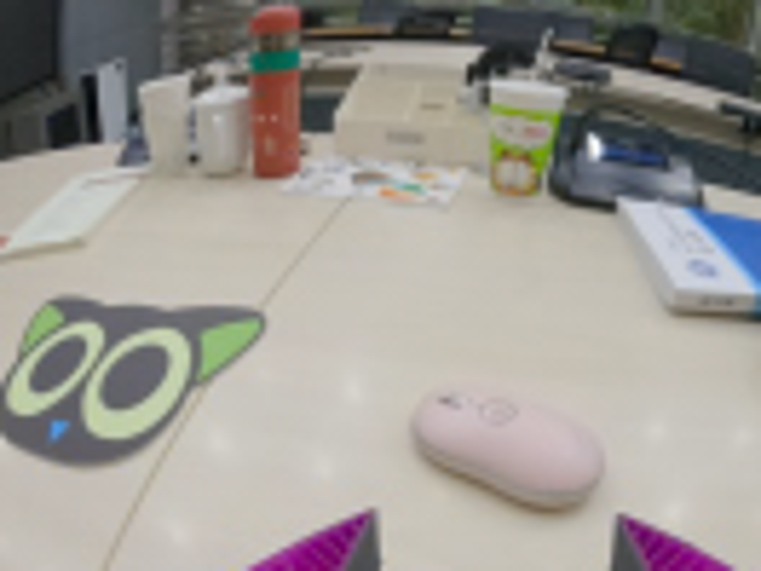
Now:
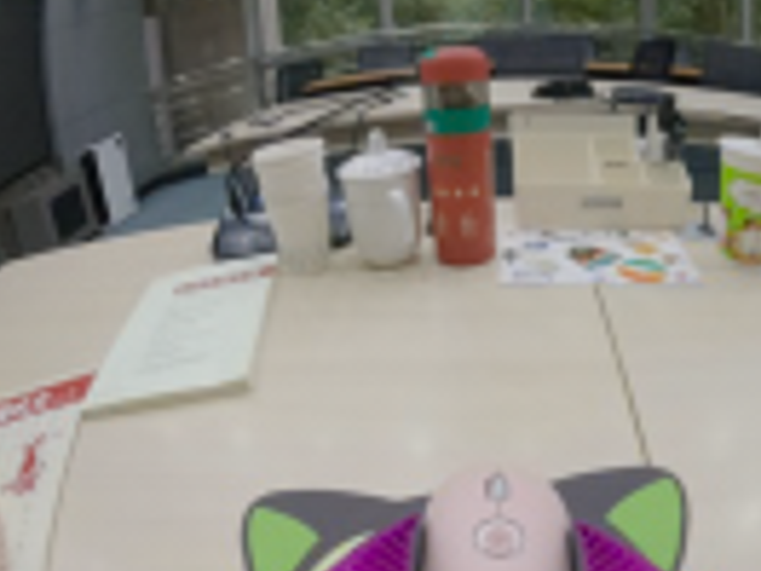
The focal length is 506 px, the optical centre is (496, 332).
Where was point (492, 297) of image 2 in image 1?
[265, 199]
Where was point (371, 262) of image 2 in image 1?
[208, 172]
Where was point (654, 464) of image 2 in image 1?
[261, 310]
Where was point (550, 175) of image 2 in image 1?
[370, 113]
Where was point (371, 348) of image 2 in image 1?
[163, 225]
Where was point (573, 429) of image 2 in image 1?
[233, 282]
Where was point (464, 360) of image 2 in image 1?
[208, 236]
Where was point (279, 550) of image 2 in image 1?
[43, 326]
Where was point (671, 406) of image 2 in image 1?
[315, 279]
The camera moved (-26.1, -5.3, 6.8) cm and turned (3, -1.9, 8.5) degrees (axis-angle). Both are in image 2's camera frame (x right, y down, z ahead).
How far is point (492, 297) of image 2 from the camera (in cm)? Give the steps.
In image 1: (265, 199)
Lens distortion: too large to triangulate
Estimated depth ≈ 47.0 cm
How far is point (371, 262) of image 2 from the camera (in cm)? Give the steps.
In image 1: (208, 172)
Lens distortion: too large to triangulate
Estimated depth ≈ 52.6 cm
